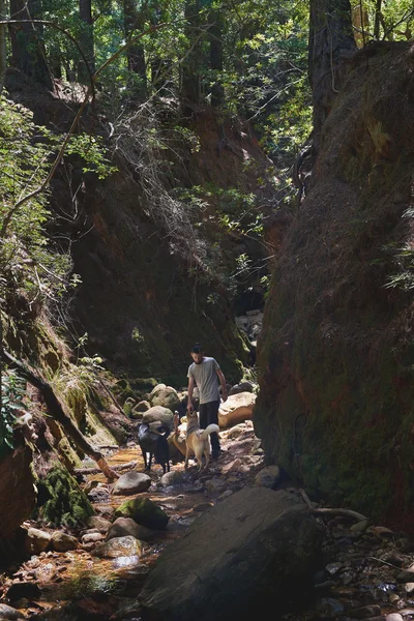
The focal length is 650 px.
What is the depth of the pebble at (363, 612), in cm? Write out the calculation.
Endpoints: (349, 616), (381, 608)
Real size ≈ 22.6 cm
Size in pixels = √((381 − 349)² + (616 − 608)²) = 33 px
Distance from the camera = focal length × real size / size in pixels = 650 × 22.6 / 33 = 445.2 cm
